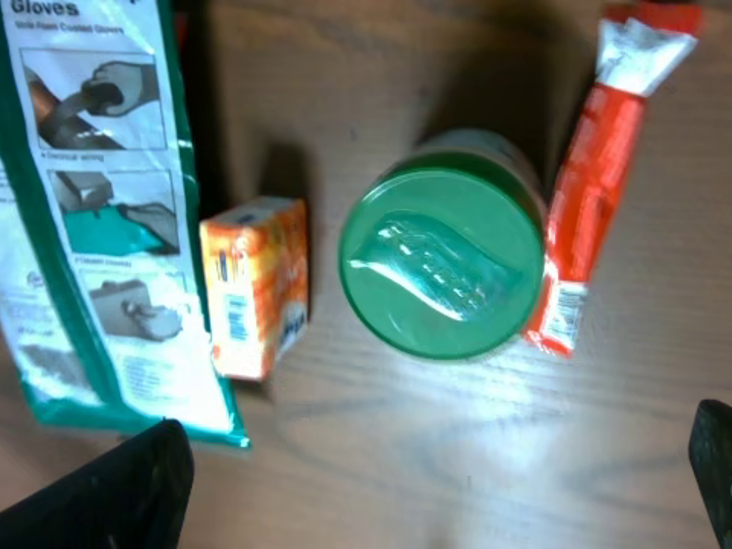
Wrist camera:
Question: What do the fingertips have to move, sideways, up/down and forward/back, to reach the green-lidded jar seen at <441, 250> (cm)?
Answer: right by 0.4 centimeters / up by 1.4 centimeters / forward by 6.8 centimeters

Question: What is the two-direction offset between the gripper axis and the green glove package seen at <72, 189>?
A: left by 15.6 centimeters / up by 1.5 centimeters B: right by 15.6 centimeters / up by 1.5 centimeters
Answer: A: left by 15.6 centimeters / up by 1.5 centimeters

Question: What's the z-distance of the small orange box seen at <255, 237> from the camera?
A: 2.9 centimeters B: 20.6 centimeters C: 5.5 centimeters D: 10.7 centimeters
Answer: B: 20.6 centimeters

Question: Moving forward 8 centimeters along where it's aimed, does the hand stay short of the green glove package seen at <72, 189>?
A: Yes B: No
Answer: A: Yes

Question: Relative to my gripper, is the small orange box seen at <255, 237> on the left or the right?
A: left B: right
Answer: A: left

